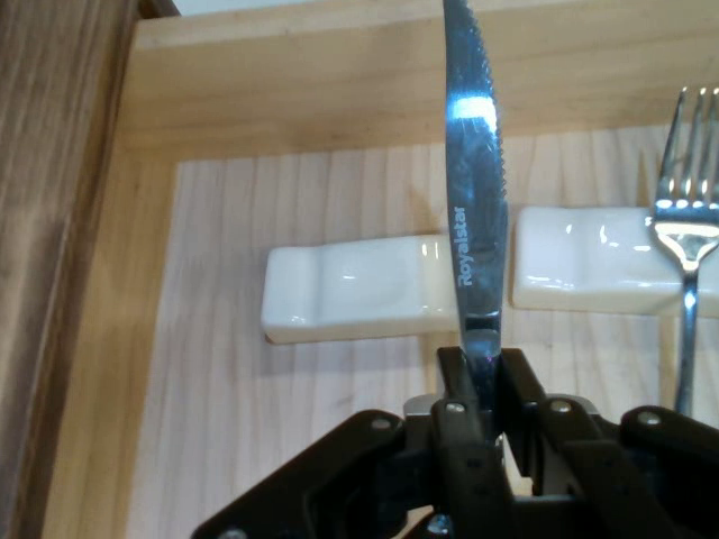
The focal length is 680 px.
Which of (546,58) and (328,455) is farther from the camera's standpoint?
(546,58)

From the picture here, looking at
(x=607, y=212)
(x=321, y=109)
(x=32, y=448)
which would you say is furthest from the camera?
(x=321, y=109)

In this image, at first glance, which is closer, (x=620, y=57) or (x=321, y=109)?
(x=620, y=57)

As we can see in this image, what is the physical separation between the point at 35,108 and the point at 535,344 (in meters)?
0.218

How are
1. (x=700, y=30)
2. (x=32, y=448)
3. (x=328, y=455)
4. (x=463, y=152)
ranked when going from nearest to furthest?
(x=328, y=455) → (x=463, y=152) → (x=32, y=448) → (x=700, y=30)

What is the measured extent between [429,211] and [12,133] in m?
0.177

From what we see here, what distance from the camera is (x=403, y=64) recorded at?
11.18 inches

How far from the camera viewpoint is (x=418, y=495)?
0.136 meters

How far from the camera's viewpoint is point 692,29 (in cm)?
25.7

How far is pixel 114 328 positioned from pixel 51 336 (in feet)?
0.384

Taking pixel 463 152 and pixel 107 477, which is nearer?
pixel 463 152

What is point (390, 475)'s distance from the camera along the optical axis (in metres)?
0.131

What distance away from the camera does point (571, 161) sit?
0.317 metres

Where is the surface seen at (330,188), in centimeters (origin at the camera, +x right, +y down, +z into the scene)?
(-1.5, -4.1, 33.9)

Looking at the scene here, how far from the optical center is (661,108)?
0.302 metres

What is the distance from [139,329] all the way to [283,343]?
76 mm

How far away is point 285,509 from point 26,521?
5.31 inches

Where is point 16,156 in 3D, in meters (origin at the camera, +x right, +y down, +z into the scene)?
(-0.123, -0.040, 0.246)

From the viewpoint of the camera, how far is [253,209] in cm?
34.5

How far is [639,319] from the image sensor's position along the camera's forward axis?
28.4 cm

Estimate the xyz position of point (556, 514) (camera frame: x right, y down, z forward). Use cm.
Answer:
(3.0, 3.8, 10.5)

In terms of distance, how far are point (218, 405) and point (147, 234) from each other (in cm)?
10.1

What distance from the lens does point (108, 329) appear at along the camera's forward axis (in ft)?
1.094
